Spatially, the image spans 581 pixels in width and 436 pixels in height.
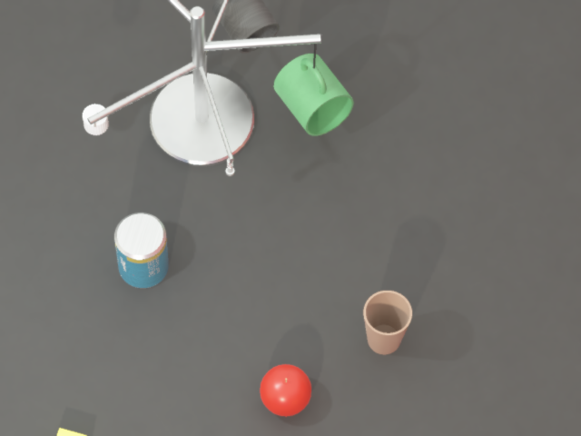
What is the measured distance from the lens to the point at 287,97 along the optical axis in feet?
10.340

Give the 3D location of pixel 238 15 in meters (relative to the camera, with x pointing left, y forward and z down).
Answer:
(0.077, 3.142, -0.297)

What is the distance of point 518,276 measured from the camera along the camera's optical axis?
315.7cm

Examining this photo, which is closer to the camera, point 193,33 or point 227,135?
point 193,33

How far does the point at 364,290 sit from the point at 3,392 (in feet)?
1.792

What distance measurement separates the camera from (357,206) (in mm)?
3203

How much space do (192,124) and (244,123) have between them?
79mm

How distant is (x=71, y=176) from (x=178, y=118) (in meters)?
0.185

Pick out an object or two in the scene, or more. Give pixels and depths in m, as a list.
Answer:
- cup (386, 321): 3.106 m

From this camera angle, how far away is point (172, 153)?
3.222 metres

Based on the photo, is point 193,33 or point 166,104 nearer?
point 193,33

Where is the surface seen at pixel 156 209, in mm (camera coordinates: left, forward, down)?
(200, 3196, -13)

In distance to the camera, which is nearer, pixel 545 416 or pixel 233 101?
pixel 545 416

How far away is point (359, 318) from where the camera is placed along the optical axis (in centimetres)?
312.4

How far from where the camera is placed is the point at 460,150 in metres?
3.248

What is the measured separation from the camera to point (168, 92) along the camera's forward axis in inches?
128.63

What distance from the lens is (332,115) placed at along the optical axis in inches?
125.59

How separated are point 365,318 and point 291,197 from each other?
0.277m
